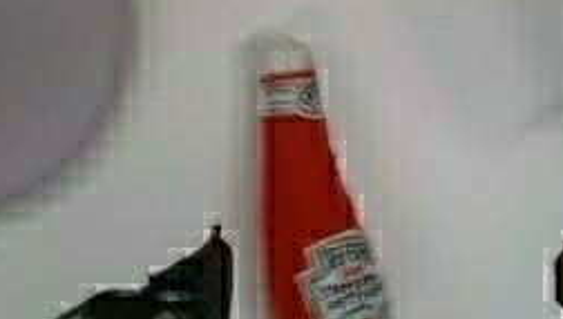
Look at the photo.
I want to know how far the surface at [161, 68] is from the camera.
Roughly 0.438 meters.
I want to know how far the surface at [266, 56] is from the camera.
Roughly 0.429 meters.
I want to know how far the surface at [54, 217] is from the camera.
Roughly 0.448 meters.
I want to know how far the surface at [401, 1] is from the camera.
Roughly 0.423 meters.
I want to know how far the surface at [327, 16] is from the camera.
Roughly 0.427 meters.
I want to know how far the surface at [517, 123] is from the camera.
Roughly 0.419 meters.
